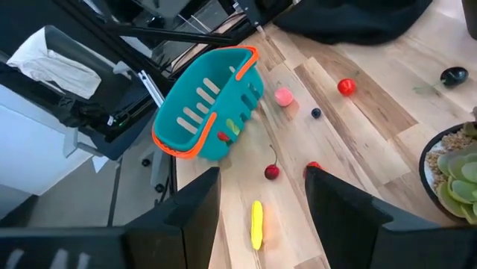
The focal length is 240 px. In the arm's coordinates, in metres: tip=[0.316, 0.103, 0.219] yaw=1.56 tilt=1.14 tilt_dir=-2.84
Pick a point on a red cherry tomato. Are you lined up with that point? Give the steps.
Red cherry tomato: at (346, 86)
Going straight down, the gripper lands at: (372, 265)
Offset right in the image ≈ 0.043 m, after correcting for the viewing angle (in raw pixels, the point is left of the landing spot)
Offset up in the image ≈ 0.236 m
Image right, in the arm's axes = (cos(yaw), sin(yaw)) = (cos(1.56), sin(1.56)) = (0.011, 1.000)
Image up, in the arm's axes = (-sin(yaw), cos(yaw)) = (-1.000, 0.011)
Move = offset right * image right + offset up * image up = 0.043 * (0.011, 1.000) + 0.236 * (-1.000, 0.011) = (-0.236, 0.046) m
Target = tip + move = (0.316, 0.103) + (-0.236, 0.046) = (0.080, 0.149) m
Length of the move = sqrt((-0.236)^2 + 0.046^2) = 0.240 m
Lined up (within 0.02 m)? 0.240 >= 0.02, so no
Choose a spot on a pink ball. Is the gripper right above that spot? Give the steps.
Pink ball: at (284, 96)
Going straight down, the gripper lands at: (372, 265)
Offset right in the image ≈ -0.055 m
Offset up in the image ≈ 0.270 m
Image right, in the arm's axes = (cos(yaw), sin(yaw)) = (cos(1.56), sin(1.56)) = (0.011, 1.000)
Image up, in the arm's axes = (-sin(yaw), cos(yaw)) = (-1.000, 0.011)
Move = offset right * image right + offset up * image up = -0.055 * (0.011, 1.000) + 0.270 * (-1.000, 0.011) = (-0.271, -0.052) m
Target = tip + move = (0.316, 0.103) + (-0.271, -0.052) = (0.045, 0.051) m
Length of the move = sqrt((-0.271)^2 + (-0.052)^2) = 0.276 m
Lined up (within 0.02 m)? 0.276 >= 0.02, so no
